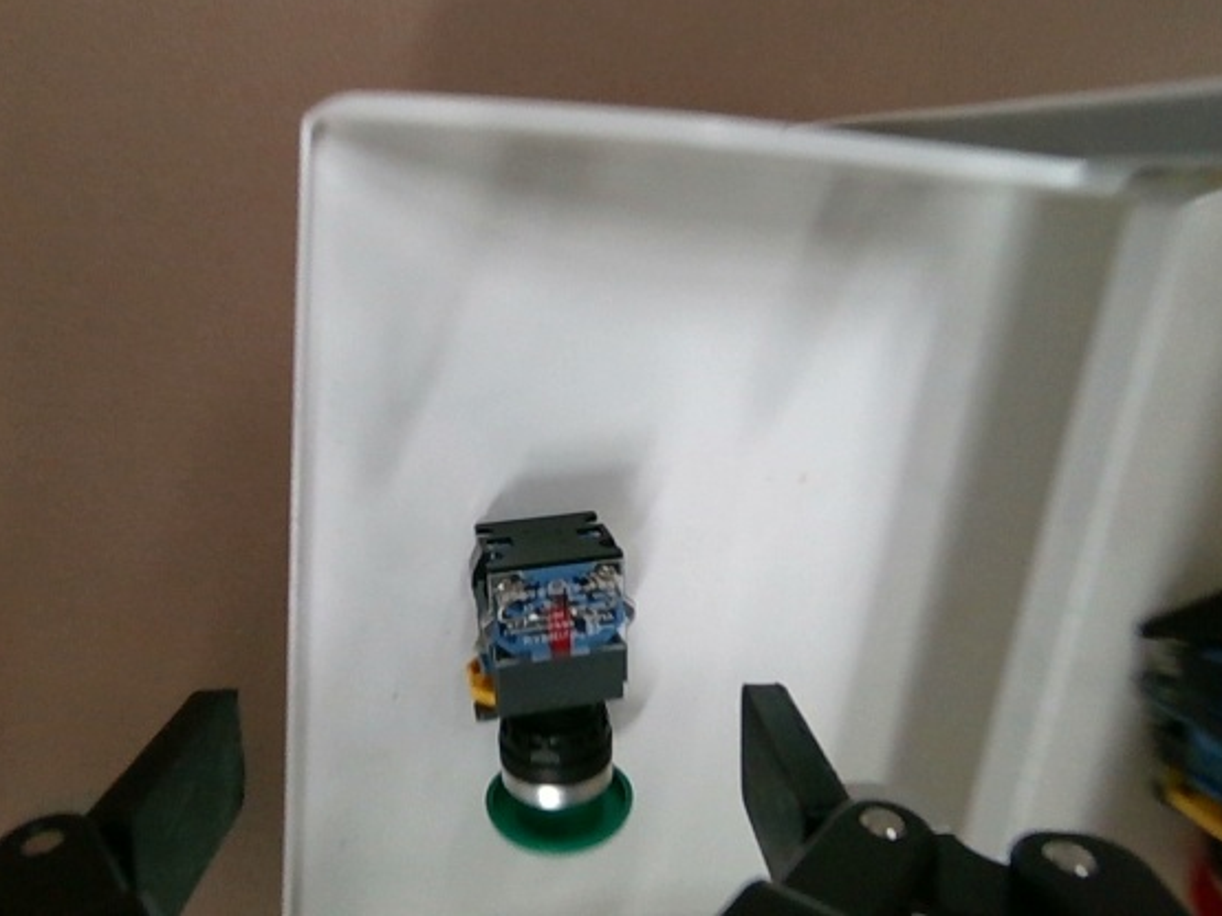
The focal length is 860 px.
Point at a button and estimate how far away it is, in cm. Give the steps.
Position in the image: (555, 683)
Endpoints: (547, 518), (551, 851)
Size in pixels = √((551 - 547)² + (851 - 518)²) = 333 px
Actual size ≈ 7.9 cm
Depth = focal length × actual size / size in pixels = 860 × 7.9 / 333 = 20.4 cm
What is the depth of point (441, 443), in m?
0.208
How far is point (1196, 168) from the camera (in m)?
0.145
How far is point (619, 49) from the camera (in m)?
0.270
